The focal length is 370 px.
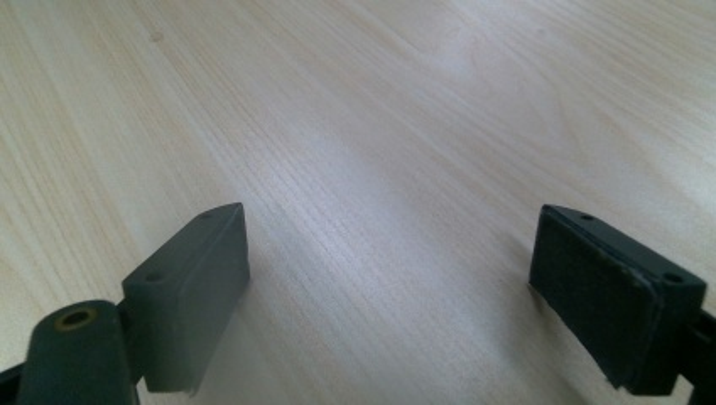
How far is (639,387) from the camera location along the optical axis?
0.061 meters

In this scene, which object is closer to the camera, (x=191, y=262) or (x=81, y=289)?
(x=191, y=262)

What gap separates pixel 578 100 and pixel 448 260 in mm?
84

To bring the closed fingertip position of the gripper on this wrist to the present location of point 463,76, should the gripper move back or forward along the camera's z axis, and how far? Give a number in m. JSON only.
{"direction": "forward", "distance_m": 0.029}

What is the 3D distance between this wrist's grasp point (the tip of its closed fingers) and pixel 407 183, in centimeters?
1.6

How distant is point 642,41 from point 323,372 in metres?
0.178

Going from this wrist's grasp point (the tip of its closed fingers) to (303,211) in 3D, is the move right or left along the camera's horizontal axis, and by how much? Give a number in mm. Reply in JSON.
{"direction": "left", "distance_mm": 25}

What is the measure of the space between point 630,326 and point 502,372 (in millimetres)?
38

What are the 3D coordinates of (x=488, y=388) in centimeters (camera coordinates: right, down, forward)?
(3.2, 4.6, 8.9)

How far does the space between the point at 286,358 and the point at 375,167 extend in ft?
0.207

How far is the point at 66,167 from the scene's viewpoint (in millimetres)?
121

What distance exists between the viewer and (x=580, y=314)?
0.242 ft

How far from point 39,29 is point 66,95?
0.048 meters

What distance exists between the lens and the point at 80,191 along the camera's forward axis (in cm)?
11.7

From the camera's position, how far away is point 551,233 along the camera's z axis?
0.268ft

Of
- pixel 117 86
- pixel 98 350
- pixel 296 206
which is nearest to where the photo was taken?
pixel 98 350

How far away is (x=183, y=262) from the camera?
6.6 cm

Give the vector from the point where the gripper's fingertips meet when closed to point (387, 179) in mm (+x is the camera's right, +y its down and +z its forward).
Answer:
(1, -14, 6)

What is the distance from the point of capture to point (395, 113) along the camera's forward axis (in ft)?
0.435

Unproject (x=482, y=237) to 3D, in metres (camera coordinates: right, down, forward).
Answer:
(0.037, 0.010, 0.109)

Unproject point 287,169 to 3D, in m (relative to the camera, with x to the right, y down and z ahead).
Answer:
(-0.023, -0.011, 0.121)

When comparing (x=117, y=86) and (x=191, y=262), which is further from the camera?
(x=117, y=86)

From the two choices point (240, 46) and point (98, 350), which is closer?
point (98, 350)

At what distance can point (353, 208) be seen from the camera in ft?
0.373

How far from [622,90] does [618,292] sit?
0.110 m

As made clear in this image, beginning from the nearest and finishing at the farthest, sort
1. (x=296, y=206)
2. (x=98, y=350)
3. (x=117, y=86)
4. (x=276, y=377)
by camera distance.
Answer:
(x=98, y=350)
(x=276, y=377)
(x=296, y=206)
(x=117, y=86)

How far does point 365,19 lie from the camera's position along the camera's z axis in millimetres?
159
